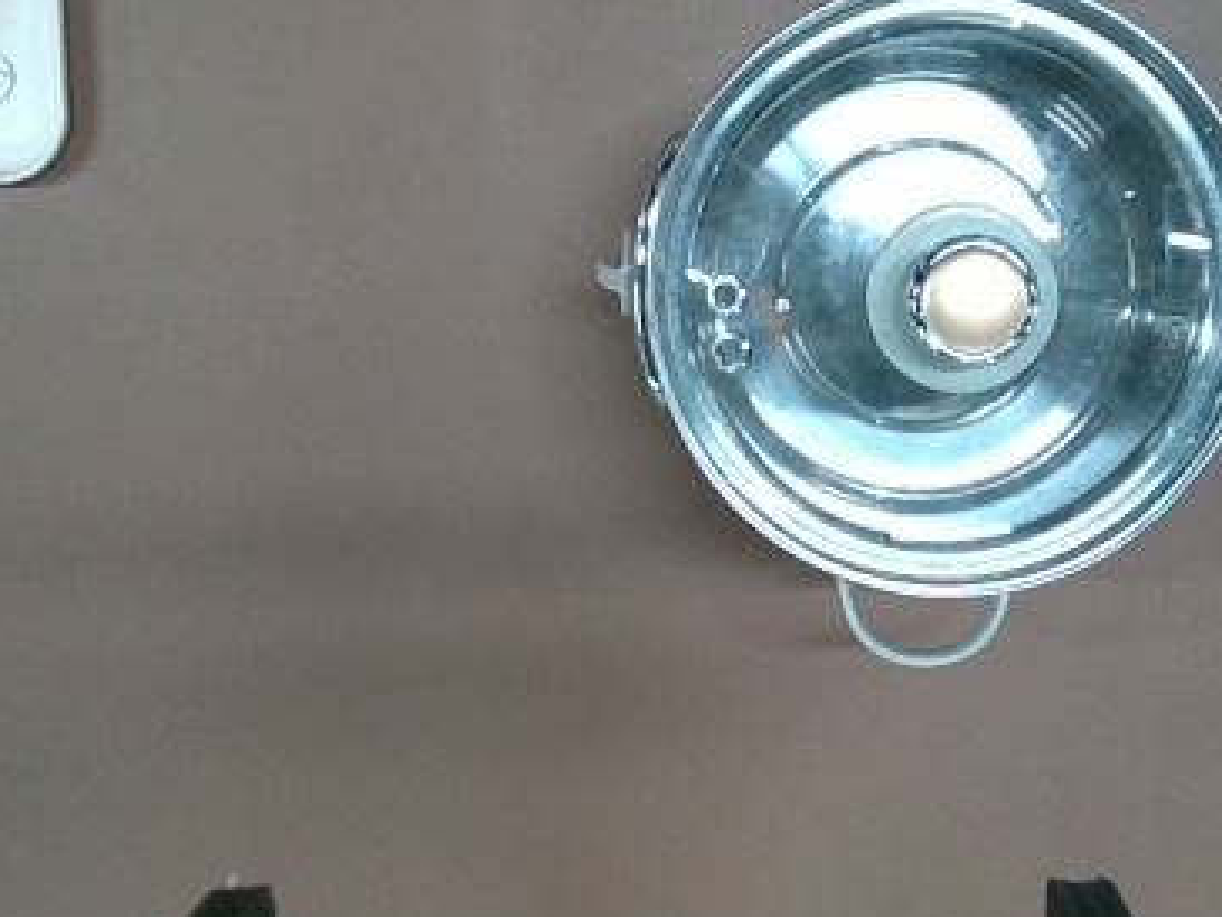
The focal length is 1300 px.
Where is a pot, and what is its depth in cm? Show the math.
Pixel: (938, 277)
Edge pixels: (729, 502), (1183, 68)
Size in the image = √((1183 - 729)² + (502 - 68)²) = 628 px
Physical size ≈ 24.3 cm
Depth = focal length · physical size / size in the image = 1300 · 24.3 / 628 = 50.3 cm
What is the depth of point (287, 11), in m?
0.62
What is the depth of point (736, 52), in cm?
62.1
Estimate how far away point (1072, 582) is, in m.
0.65
